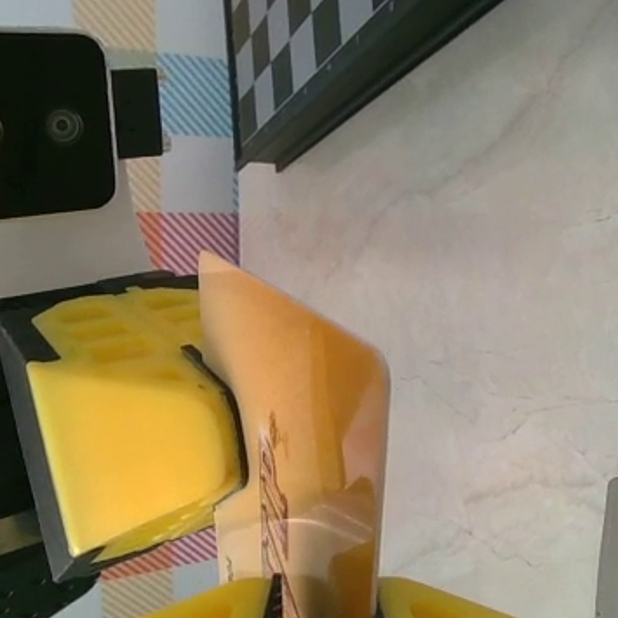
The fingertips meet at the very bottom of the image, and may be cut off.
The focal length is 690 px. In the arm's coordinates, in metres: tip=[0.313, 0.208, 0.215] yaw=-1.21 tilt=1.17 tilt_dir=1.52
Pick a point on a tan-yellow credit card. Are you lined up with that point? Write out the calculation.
Tan-yellow credit card: at (310, 385)
Spot straight below the gripper: (319, 612)
Error right in the picture ≈ 0.008 m
Error up in the picture ≈ 0.032 m
Picture right, in the arm's axes = (cos(yaw), sin(yaw)) = (cos(-1.21), sin(-1.21)) = (0.353, -0.936)
Picture up, in the arm's axes = (-sin(yaw), cos(yaw)) = (0.936, 0.353)
Move = error right * picture right + error up * picture up = 0.008 * (0.353, -0.936) + 0.032 * (0.936, 0.353) = (0.033, 0.004) m
Goal = tip + move = (0.313, 0.208) + (0.033, 0.004) = (0.346, 0.212) m
Length of the move = sqrt(0.033^2 + 0.004^2) = 0.033 m
Lined up (within 0.02 m)? 0.033 >= 0.02, so no
